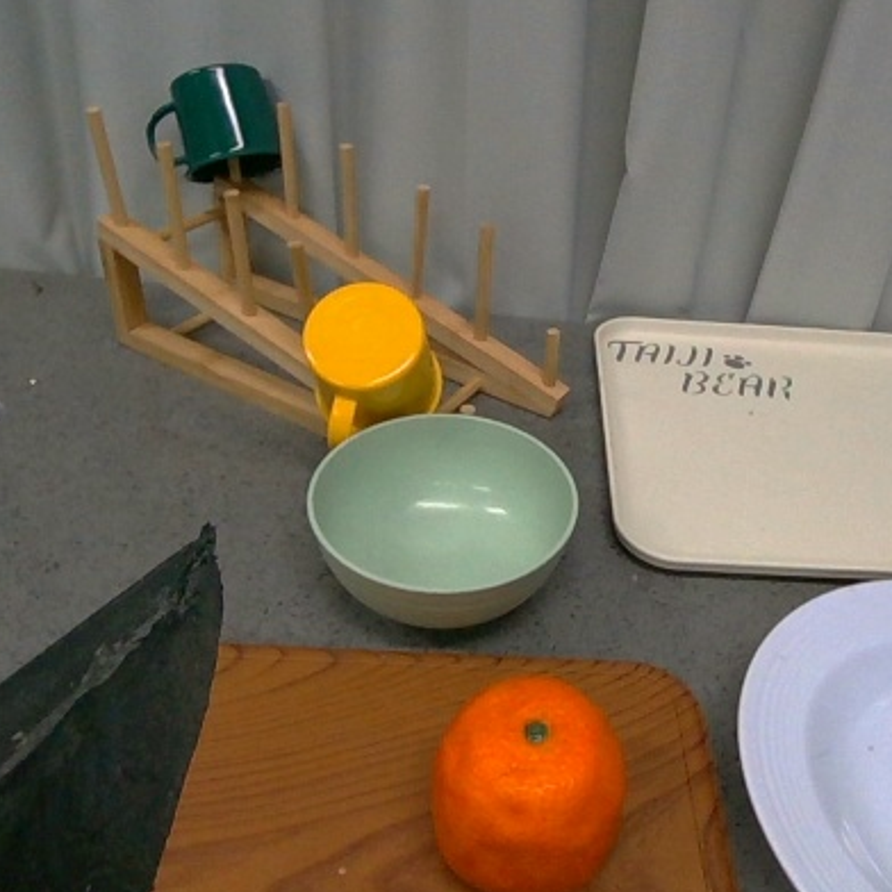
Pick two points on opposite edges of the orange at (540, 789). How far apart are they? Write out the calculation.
Actual size ≈ 6.9 cm
Edge pixels: (433, 789), (626, 789)
Apparent size = 626 - 433 = 193 px
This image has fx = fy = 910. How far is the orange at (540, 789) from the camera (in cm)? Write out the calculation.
Depth = focal length * actual size / apparent size = 910 * 6.9 / 193 = 32.5 cm
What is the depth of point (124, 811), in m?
0.08
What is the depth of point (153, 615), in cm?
8.3
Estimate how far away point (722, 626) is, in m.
0.48
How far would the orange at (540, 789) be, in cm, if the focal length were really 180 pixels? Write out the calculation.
Depth = focal length * actual size / apparent size = 180 * 6.9 / 193 = 6.4 cm
